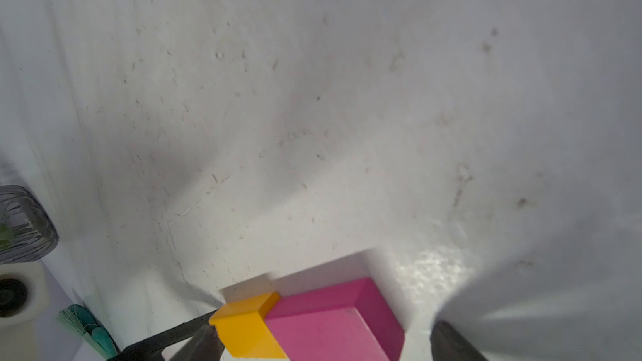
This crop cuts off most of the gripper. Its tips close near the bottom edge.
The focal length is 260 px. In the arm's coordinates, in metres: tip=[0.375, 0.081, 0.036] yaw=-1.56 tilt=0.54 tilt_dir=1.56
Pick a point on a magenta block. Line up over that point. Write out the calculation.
Magenta block: pixel (333, 326)
Spot straight below the gripper: (334, 322)
Offset right in the picture ~ 0.000 m
Offset up in the picture ~ -0.002 m
Picture right, in the arm's axes = (cos(yaw), sin(yaw)) = (cos(-1.56), sin(-1.56)) = (0.011, -1.000)
Picture up, in the arm's axes = (-sin(yaw), cos(yaw)) = (1.000, 0.011)
Move = offset right * picture right + offset up * picture up = 0.000 * (0.011, -1.000) + (-0.002) * (1.000, 0.011) = (-0.002, 0.000) m
Goal = tip + move = (0.375, 0.081) + (-0.002, 0.000) = (0.373, 0.081) m
Distance to move = sqrt((-0.002)**2 + 0.000**2) = 0.002 m
Lined up to begin with (within 0.02 m)? 0.002 < 0.02, so yes
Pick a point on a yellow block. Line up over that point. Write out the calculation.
Yellow block: pixel (248, 341)
Spot straight below the gripper: (334, 322)
Offset right in the picture ~ -0.053 m
Offset up in the picture ~ -0.046 m
Picture right, in the arm's axes = (cos(yaw), sin(yaw)) = (cos(-1.56), sin(-1.56)) = (0.011, -1.000)
Picture up, in the arm's axes = (-sin(yaw), cos(yaw)) = (1.000, 0.011)
Move = offset right * picture right + offset up * picture up = -0.053 * (0.011, -1.000) + (-0.046) * (1.000, 0.011) = (-0.047, 0.052) m
Goal = tip + move = (0.375, 0.081) + (-0.047, 0.052) = (0.328, 0.133) m
Distance to move = sqrt((-0.047)**2 + 0.052**2) = 0.070 m
Lined up to begin with (within 0.02 m)? 0.070 >= 0.02, so no
